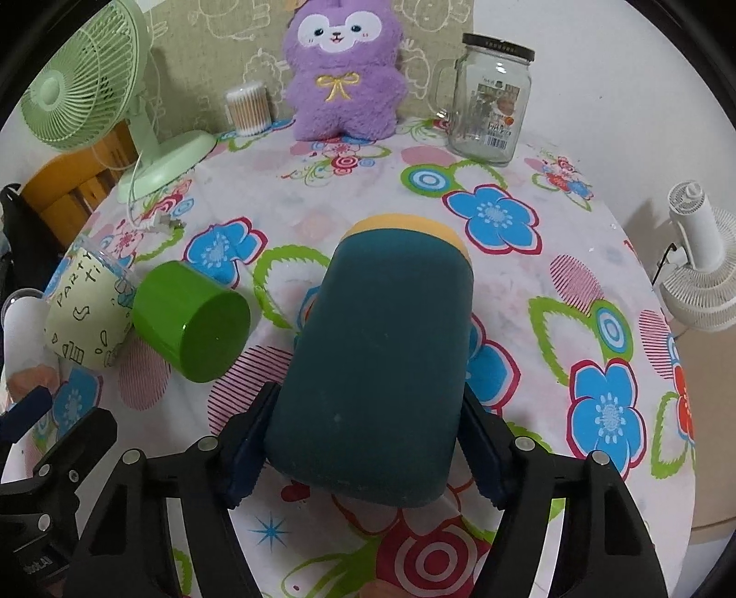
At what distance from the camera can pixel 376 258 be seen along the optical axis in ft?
0.341

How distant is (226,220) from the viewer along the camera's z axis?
20.8cm

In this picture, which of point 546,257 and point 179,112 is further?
point 179,112

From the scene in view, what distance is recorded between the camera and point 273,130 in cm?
31.7

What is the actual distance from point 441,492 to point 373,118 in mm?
322

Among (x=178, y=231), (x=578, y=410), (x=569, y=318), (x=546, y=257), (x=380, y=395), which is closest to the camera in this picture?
(x=380, y=395)

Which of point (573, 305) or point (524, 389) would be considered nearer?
point (524, 389)

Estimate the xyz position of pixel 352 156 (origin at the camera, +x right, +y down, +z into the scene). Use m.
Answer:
(-0.013, -0.158, 0.254)

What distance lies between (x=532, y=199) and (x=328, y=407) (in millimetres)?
254

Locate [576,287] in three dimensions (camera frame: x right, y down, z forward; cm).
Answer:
(15.1, -1.9, 16.2)

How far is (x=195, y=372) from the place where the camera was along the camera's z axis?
11.5 cm

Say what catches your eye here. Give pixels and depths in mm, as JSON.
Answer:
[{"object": "green cup", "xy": [192, 322], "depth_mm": 103}, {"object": "dark teal cup", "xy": [381, 363], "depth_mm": 84}, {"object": "floral tablecloth", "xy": [575, 322], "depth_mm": 147}]

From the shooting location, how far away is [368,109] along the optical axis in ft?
0.798

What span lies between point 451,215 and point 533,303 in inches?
3.57

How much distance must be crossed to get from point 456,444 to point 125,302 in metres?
0.199

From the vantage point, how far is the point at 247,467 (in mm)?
71

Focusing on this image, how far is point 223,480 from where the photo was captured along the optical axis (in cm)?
6.0

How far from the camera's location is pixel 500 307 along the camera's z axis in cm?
15.4
